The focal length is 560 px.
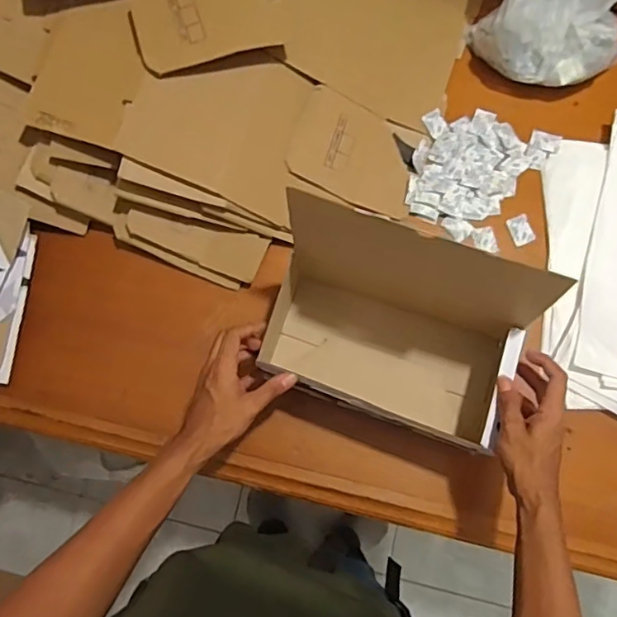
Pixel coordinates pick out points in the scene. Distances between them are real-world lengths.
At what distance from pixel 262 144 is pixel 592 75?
18.52 inches

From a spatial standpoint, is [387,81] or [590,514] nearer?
[590,514]

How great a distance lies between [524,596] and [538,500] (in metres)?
0.085

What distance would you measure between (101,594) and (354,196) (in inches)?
21.98

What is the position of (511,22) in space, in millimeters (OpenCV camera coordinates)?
(266, -374, 743)

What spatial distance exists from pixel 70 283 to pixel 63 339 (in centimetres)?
7.8

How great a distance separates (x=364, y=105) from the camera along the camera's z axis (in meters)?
0.798

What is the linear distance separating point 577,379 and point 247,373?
41.7 cm

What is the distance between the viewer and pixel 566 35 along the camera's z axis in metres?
0.771

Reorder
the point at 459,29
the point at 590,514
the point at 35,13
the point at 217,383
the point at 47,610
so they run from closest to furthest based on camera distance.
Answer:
the point at 47,610 → the point at 217,383 → the point at 590,514 → the point at 35,13 → the point at 459,29

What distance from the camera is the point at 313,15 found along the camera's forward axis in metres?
0.769

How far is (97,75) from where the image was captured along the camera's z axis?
2.402 feet

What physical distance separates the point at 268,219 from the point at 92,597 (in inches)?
19.07

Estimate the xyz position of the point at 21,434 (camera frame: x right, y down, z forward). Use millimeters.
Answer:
(-767, 335, 1490)

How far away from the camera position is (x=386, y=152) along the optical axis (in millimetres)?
794

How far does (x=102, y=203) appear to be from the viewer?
0.764 metres

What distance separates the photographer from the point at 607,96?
0.797 m

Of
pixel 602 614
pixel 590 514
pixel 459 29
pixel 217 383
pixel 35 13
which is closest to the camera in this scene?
pixel 217 383

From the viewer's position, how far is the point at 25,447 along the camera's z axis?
150.2 cm

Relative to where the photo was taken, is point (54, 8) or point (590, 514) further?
point (54, 8)

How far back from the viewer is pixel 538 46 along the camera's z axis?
77.6cm

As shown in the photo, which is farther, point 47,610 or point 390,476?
point 390,476

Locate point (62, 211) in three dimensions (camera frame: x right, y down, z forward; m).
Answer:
(-0.339, -0.133, 0.775)
